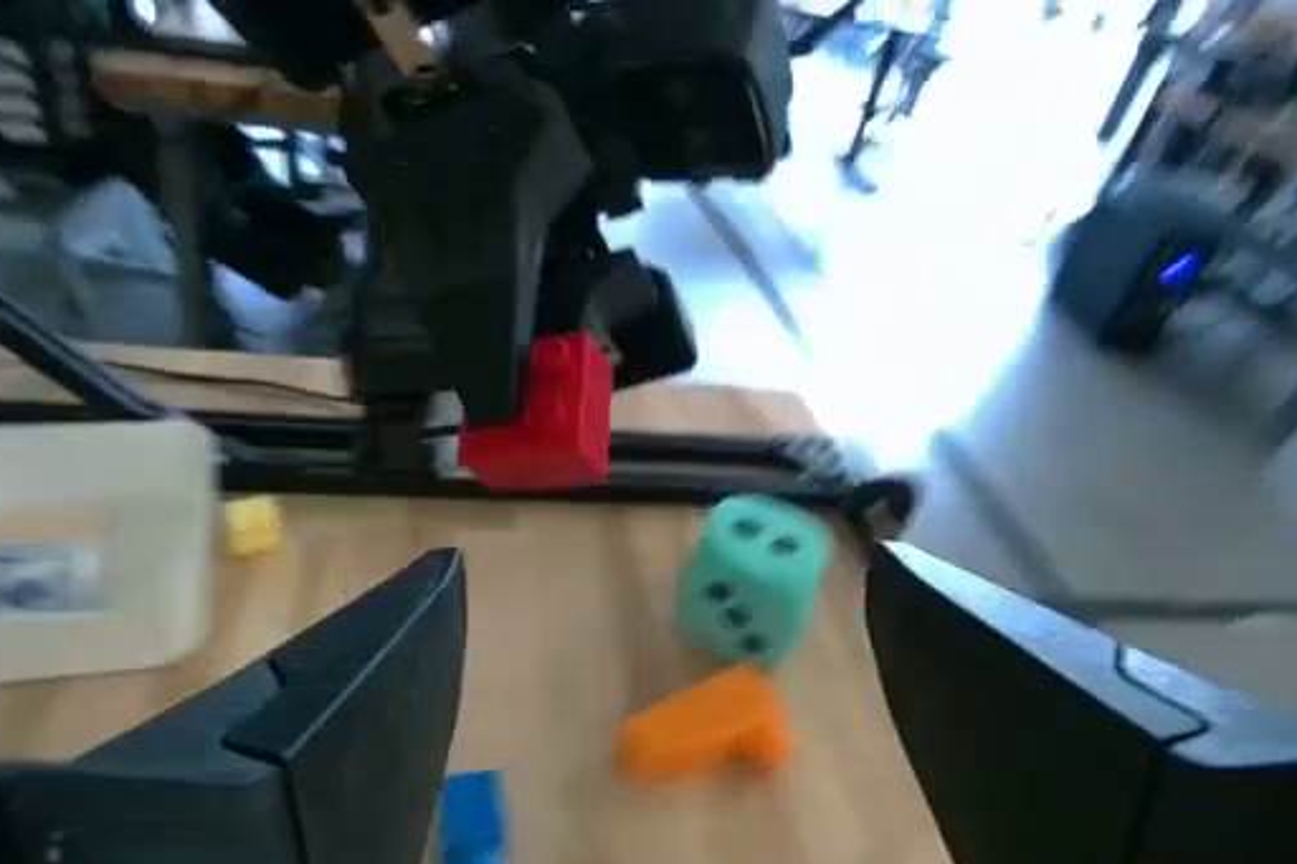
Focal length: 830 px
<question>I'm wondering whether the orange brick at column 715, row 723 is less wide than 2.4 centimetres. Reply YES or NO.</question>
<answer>NO</answer>
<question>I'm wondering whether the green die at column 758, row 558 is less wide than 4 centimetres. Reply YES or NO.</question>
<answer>NO</answer>
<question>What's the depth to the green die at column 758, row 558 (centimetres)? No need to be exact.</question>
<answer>52 centimetres</answer>
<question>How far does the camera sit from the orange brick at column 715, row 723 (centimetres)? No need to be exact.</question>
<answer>47 centimetres</answer>
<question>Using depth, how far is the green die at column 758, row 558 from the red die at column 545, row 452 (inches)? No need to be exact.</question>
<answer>14 inches</answer>
